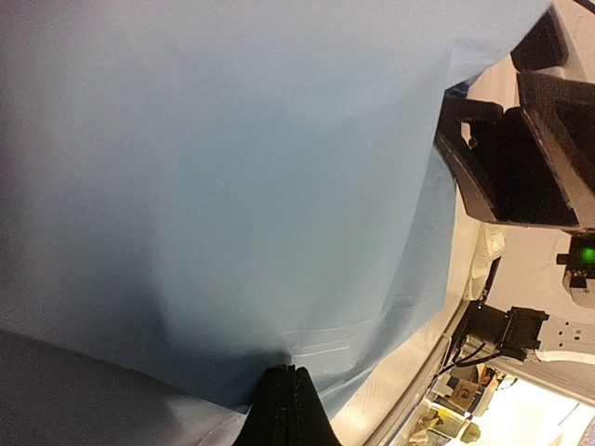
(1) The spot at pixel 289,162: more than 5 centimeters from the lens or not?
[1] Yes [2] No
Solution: [1]
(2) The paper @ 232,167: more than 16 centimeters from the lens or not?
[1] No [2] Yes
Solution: [1]
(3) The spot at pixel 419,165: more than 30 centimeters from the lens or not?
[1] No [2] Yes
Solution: [1]
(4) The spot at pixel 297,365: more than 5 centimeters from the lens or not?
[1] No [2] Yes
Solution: [2]
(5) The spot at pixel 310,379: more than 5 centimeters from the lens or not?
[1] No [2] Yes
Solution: [2]
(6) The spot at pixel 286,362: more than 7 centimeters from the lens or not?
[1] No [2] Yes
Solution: [2]
